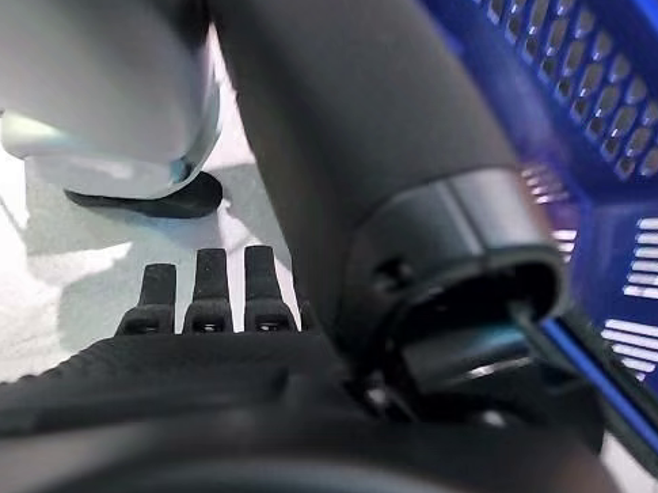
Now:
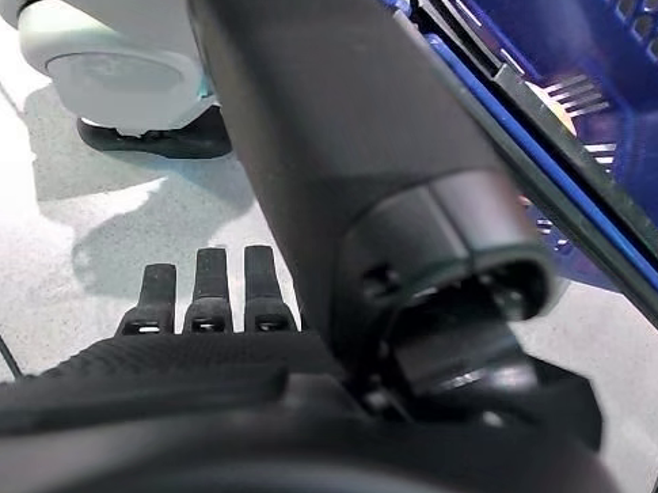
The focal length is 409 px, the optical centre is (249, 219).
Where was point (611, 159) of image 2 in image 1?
[571, 247]
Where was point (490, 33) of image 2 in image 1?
hidden
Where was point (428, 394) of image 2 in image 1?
on the gripper
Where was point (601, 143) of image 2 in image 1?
[563, 230]
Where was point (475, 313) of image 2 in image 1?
on the gripper
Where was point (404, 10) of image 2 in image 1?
hidden
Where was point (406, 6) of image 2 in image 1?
hidden
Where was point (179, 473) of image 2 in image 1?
on the gripper
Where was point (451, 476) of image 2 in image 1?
on the gripper
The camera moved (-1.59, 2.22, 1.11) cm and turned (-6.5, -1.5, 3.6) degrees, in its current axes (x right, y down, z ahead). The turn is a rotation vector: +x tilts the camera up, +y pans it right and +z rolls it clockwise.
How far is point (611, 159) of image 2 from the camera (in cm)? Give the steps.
In image 1: (571, 247)
Lens distortion: small
With the camera's turn undone = (571, 247) rotated by (6.5, 1.5, -3.6) degrees = (589, 180)
Disparity in x = 589 - 611 = -22 px
Pixels from centre = 589 - 249 = 340 px
Depth = (focal length · move right - pixels from centre · move ahead) / disparity = (409 · (-1.59) - 340 · 1.11) / (-22) = (-650.31 - 377.4) / (-22) = -1027.71 / (-22) = 46.7 cm
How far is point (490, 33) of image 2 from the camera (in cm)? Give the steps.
In image 1: hidden, so can't triangulate
Depth by eye ≈ 48.1 cm
